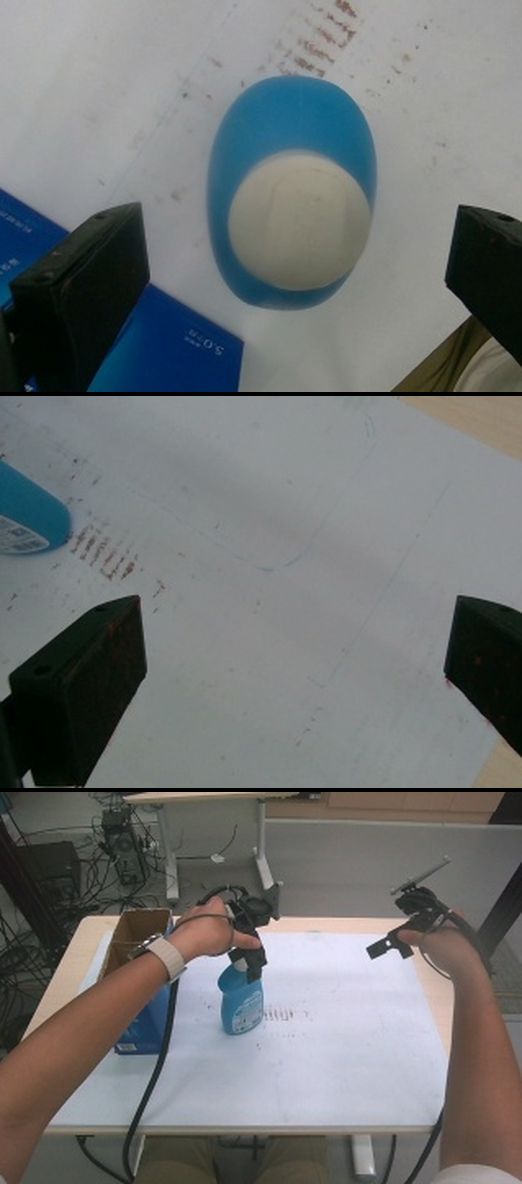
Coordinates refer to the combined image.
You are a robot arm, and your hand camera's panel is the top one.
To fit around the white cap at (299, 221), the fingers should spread 3.2 cm.
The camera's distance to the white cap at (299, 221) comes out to 7.3 cm.
